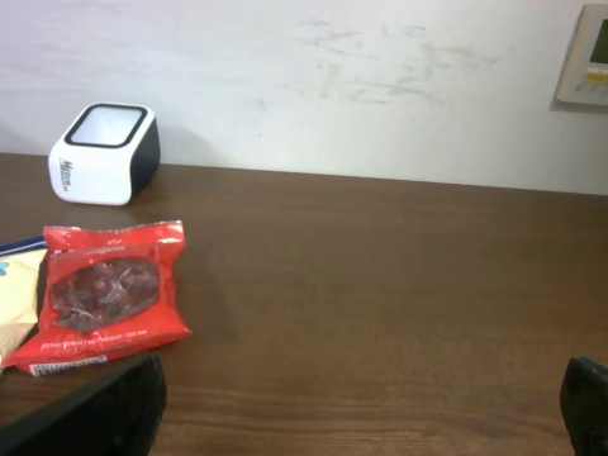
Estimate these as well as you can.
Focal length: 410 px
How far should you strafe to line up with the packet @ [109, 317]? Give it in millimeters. 181 to the left
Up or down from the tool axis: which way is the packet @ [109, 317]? down
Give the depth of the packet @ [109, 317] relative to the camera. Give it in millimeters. 292
